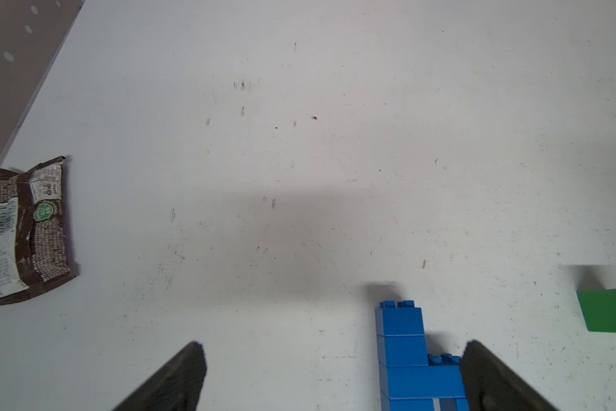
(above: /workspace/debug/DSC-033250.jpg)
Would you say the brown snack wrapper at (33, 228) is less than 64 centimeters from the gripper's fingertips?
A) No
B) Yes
B
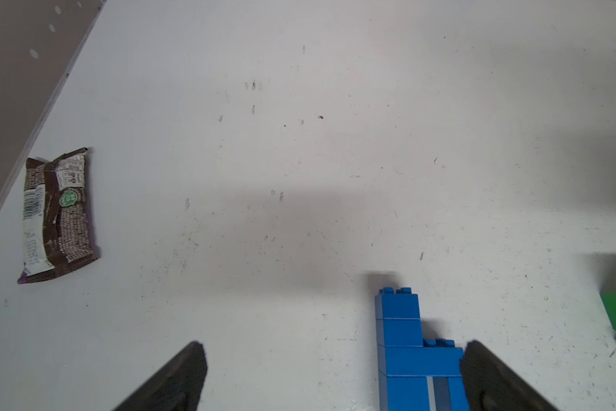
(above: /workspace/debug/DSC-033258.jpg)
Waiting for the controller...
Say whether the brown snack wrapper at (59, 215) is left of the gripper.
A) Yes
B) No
A
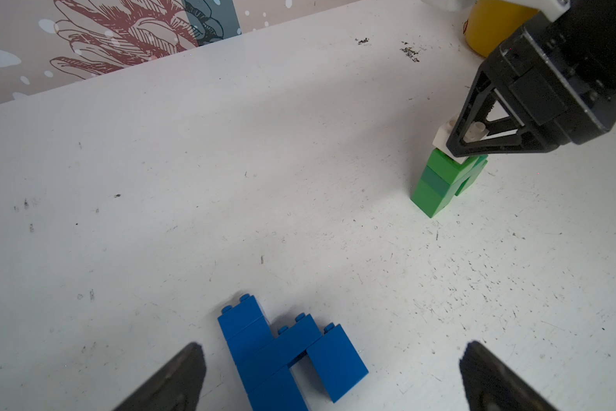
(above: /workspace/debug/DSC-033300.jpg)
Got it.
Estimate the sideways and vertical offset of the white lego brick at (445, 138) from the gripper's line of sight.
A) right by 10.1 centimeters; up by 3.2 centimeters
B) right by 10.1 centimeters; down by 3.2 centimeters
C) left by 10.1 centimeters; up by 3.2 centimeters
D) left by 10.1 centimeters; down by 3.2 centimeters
A
